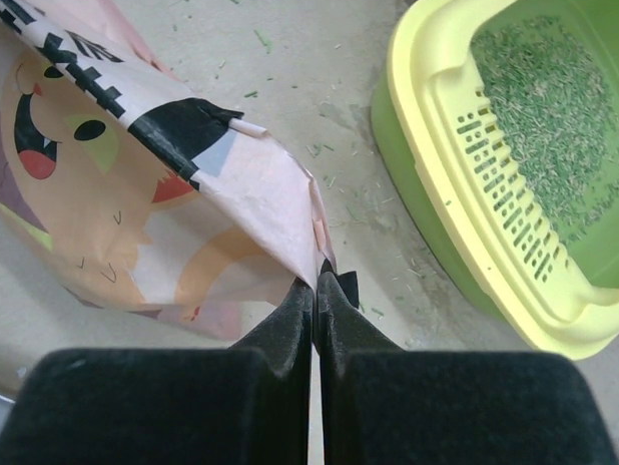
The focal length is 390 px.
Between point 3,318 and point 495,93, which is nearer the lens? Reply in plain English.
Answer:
Checking point 495,93 against point 3,318, the one with less depth is point 3,318.
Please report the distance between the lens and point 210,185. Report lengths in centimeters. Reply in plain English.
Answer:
From where the picture was taken, point 210,185 is about 11.5 centimetres away.
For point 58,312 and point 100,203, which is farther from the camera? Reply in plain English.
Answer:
Between point 58,312 and point 100,203, the greater distance from the camera belongs to point 58,312.
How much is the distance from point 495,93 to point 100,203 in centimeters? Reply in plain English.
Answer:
distance from point 495,93 to point 100,203 is roughly 35.9 centimetres
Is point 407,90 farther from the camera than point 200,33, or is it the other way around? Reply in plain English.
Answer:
When point 407,90 and point 200,33 are compared by camera distance, the farther is point 200,33.
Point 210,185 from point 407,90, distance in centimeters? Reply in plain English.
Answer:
In the real scene, point 210,185 and point 407,90 are separated by 17.0 centimetres, point to point.
